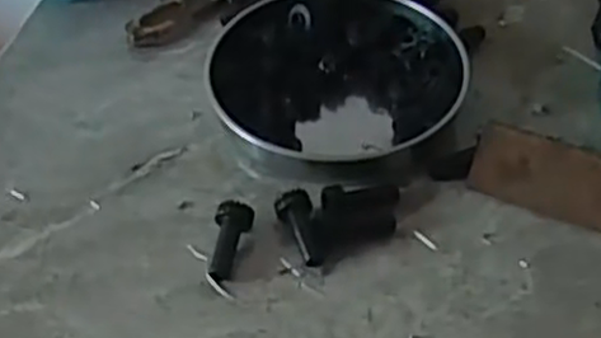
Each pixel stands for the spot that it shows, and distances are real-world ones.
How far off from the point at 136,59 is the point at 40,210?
12.7 centimetres

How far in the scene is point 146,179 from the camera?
1.490 ft

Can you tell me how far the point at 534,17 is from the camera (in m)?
0.55

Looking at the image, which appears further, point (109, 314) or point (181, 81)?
point (181, 81)

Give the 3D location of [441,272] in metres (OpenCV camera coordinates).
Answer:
(0.067, 0.049, 0.406)

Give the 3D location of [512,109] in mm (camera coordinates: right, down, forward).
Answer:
(121, -34, 490)

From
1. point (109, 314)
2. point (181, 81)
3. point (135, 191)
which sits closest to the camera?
point (109, 314)

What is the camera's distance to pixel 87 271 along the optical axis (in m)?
0.41

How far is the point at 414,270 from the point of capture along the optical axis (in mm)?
408

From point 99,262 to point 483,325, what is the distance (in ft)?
0.60

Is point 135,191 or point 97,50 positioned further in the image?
point 97,50

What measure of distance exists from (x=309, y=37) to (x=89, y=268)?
182mm

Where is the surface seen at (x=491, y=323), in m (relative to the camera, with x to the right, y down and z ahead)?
(0.086, 0.070, 0.386)

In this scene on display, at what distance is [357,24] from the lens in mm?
504

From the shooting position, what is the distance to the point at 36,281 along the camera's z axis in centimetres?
40.7

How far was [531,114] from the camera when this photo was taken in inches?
19.14

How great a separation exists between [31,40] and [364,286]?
10.98 inches

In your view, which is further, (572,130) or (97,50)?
(97,50)

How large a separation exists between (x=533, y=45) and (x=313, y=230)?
8.24 inches

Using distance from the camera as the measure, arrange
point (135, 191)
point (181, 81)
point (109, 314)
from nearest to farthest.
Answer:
1. point (109, 314)
2. point (135, 191)
3. point (181, 81)

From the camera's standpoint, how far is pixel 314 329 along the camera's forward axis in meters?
0.39

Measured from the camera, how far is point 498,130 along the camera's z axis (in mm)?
437

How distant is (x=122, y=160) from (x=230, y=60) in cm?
8.2
